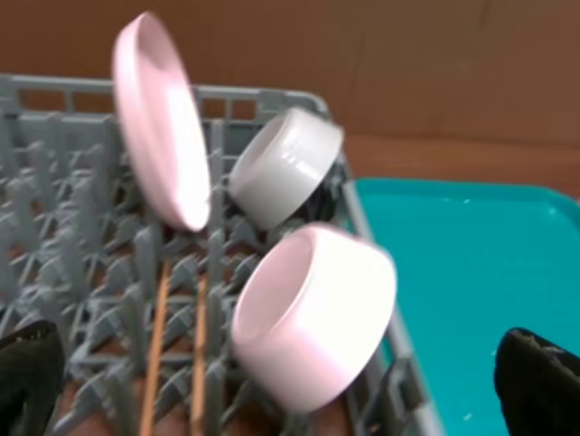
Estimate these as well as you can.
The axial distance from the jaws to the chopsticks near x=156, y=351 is 17.0 centimetres.
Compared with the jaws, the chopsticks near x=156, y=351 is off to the left.
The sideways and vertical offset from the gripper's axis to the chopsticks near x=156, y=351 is 9.1 centimetres to the left and 17.8 centimetres down.
